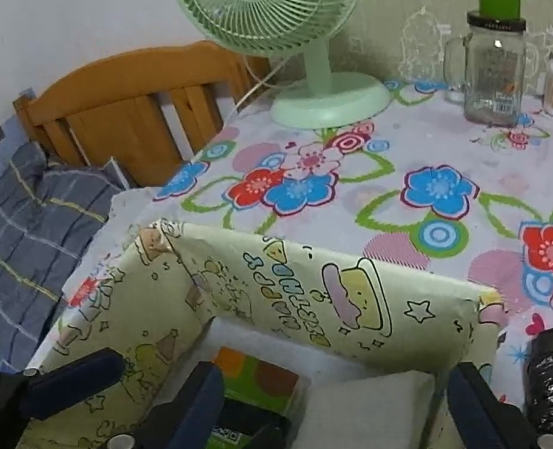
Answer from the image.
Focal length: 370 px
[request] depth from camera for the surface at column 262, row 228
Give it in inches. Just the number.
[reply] 13.8
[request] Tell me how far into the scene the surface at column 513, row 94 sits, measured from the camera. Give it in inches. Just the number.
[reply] 14.2
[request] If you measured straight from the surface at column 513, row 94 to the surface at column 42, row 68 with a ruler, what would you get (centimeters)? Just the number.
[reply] 117.6
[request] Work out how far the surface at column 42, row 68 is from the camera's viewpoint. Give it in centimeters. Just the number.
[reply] 90.1
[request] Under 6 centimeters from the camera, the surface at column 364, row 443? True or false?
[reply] false
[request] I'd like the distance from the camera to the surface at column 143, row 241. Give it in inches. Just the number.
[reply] 8.4
